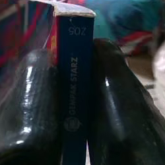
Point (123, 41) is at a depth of 0.792 m.
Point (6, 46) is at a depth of 0.158 m.
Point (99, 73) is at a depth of 0.075 m.
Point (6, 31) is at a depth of 0.155 m.
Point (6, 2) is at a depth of 0.150 m.
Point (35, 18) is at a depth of 0.136 m.
